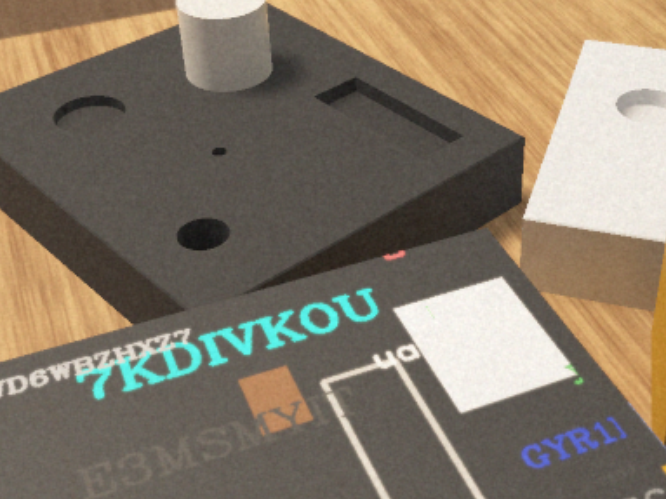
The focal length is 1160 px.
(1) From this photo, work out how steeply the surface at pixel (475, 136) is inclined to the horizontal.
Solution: 0°
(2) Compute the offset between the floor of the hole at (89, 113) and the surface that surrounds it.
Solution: 4 mm
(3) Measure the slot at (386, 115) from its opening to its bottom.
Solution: 5 mm
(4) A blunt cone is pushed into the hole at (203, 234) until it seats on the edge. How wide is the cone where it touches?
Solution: 15 mm
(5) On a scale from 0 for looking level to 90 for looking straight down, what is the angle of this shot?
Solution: 38°
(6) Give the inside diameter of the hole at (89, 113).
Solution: 22 mm
